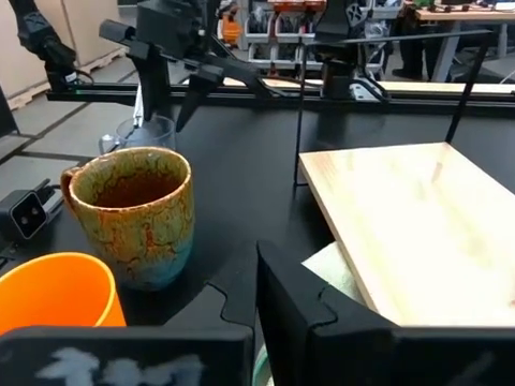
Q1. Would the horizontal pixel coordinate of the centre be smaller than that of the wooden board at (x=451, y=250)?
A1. Yes

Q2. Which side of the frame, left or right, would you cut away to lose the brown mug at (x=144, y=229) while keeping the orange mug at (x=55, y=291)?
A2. Right

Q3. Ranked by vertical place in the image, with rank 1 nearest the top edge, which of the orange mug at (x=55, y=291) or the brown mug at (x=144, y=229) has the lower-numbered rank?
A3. The brown mug

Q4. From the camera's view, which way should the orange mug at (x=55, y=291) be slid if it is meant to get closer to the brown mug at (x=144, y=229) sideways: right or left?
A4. Right

